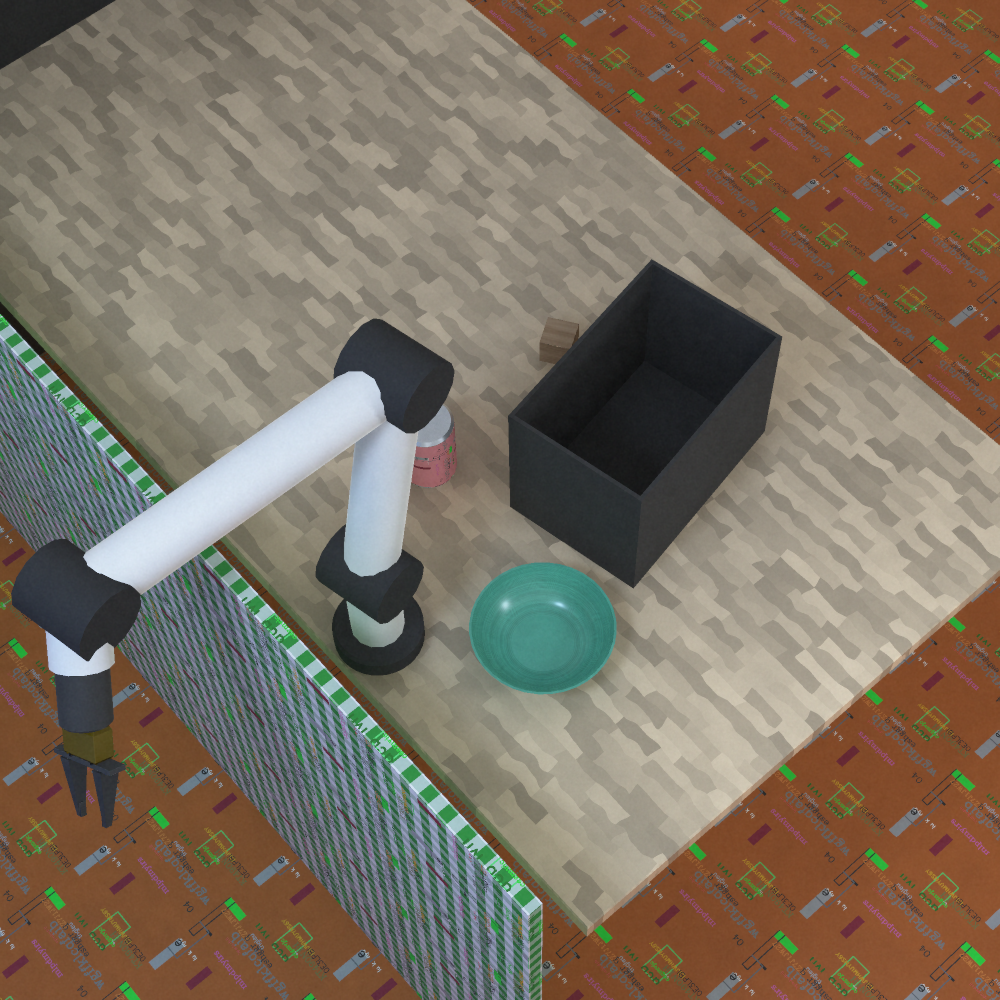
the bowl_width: 18 cm
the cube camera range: 264 cm
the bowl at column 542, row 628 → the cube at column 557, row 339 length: 42 cm
